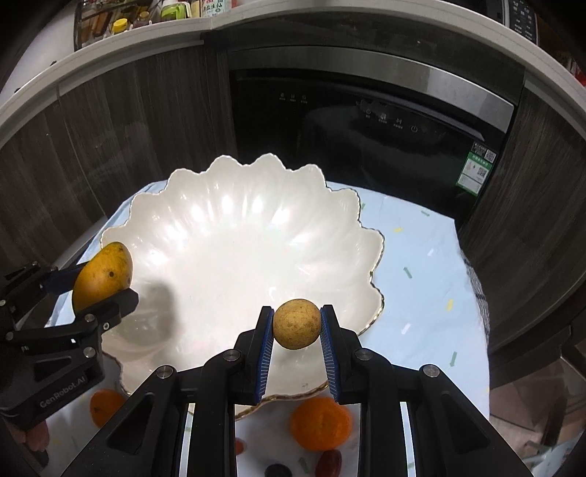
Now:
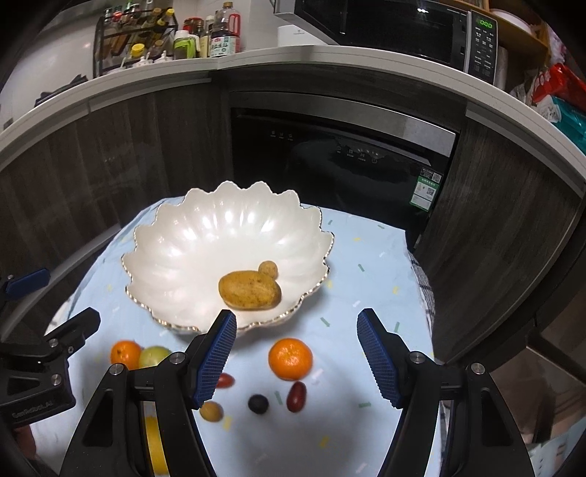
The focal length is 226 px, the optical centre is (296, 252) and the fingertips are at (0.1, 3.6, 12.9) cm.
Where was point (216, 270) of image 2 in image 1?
[211, 283]
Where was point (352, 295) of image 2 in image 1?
[400, 315]
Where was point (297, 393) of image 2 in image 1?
[329, 464]
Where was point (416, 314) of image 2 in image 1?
[476, 341]
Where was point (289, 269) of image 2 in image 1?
[313, 282]
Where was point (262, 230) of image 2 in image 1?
[273, 221]
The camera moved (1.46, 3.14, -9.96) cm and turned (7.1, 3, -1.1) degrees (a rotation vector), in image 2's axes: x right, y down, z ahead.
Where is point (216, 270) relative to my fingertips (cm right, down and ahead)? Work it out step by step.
In image 1: (211, 283)
Lens distortion: small
With the camera's turn undone = (211, 283) rotated by (-7.1, -3, 1.1) degrees = (194, 311)
Shift in y = 311 − 270 = 41 px
Pixels from centre = 311 − 252 = 59 px
Depth = (focal length × move down − pixels from centre × move ahead) / shift = (226 × 3.14 − 59 × (-9.96)) / 41 = (709.64 − (-587.64)) / 41 = 1297.28 / 41 = 31.6 cm
Right of the camera ≈ -11.7 cm
Down from the camera ≈ 2.7 cm
Offset = (right, down, depth) − fingertips = (-11.7, 2.7, 31.6) − (0.1, 3.6, 12.9) = (-11.8, -0.9, 18.7) cm
Is that point where the fingertips would close? no
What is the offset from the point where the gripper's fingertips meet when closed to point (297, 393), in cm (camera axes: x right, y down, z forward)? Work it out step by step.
In image 1: (329, 464)
Lens distortion: too large to triangulate
Estimated depth ≈ 18.9 cm
Right of the camera ≈ 0.1 cm
Down from the camera ≈ 13.7 cm
Offset = (right, down, depth) − fingertips = (0.1, 13.7, 18.9) − (0.1, 3.6, 12.9) = (0.0, 10.1, 6.0) cm
Is that point where the fingertips would close? no
